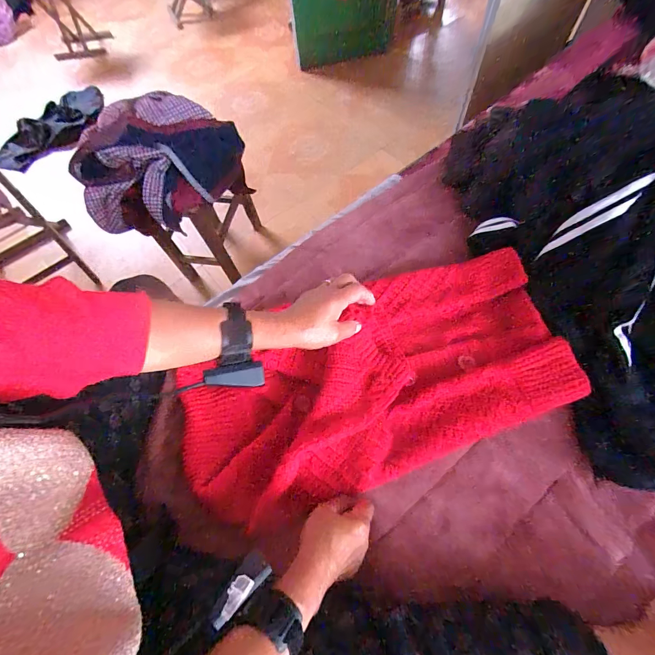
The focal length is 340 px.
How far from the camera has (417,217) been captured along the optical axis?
638 millimetres

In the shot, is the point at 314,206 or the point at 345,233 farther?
the point at 314,206

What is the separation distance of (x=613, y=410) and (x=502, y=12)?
1497 mm

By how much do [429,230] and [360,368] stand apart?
30.4 cm

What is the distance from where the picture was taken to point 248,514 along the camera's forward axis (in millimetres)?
453

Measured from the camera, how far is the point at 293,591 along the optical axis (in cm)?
34.7

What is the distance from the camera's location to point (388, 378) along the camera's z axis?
0.499m

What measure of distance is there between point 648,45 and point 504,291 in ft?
2.531

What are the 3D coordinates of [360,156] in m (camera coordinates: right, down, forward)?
(0.164, -0.841, 1.697)

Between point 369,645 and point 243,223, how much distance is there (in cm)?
140.6

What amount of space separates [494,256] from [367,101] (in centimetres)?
162.1

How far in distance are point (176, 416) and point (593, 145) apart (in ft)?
2.609

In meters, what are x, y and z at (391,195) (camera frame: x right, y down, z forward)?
(0.126, -0.262, 0.685)

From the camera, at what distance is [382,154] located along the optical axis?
166.9cm

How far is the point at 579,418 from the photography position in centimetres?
50.1

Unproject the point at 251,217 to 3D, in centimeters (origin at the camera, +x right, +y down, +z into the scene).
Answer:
(-32.3, -46.5, 146.1)

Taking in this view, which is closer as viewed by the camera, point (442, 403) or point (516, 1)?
point (442, 403)

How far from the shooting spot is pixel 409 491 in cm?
47.9

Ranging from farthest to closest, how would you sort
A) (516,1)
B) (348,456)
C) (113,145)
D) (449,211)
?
(516,1) > (113,145) > (449,211) > (348,456)

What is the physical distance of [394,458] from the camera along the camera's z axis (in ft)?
1.560

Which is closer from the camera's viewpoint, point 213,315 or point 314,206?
point 213,315

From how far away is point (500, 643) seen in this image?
357mm

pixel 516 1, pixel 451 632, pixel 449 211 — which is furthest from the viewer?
pixel 516 1
